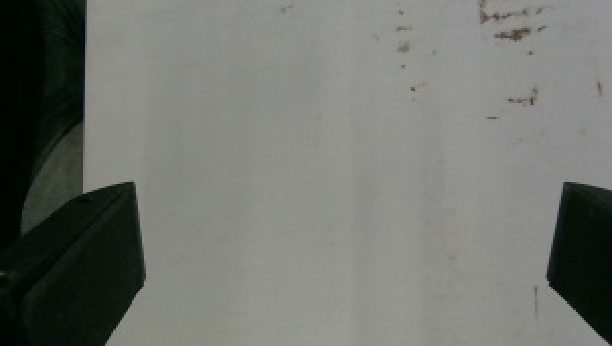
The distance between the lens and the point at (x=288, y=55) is 23.9 centimetres.
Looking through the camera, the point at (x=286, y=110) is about 23.6 centimetres away.
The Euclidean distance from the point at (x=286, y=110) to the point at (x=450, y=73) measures 8.6 centimetres.
